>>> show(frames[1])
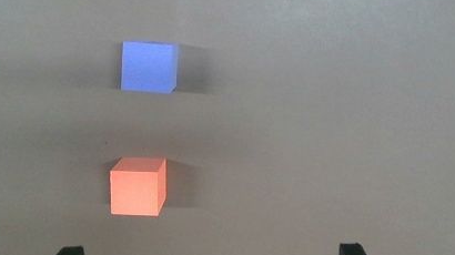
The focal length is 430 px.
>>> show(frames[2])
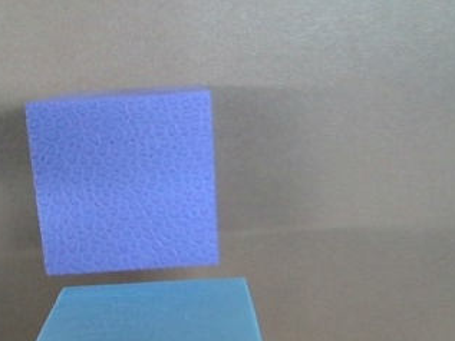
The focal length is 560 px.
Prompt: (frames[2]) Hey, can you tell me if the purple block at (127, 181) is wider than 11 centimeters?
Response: No.

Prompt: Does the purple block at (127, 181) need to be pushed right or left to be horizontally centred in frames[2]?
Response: Right.

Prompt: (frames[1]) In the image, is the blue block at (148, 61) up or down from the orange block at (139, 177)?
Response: Up.

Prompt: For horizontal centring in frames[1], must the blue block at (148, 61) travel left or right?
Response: Right.

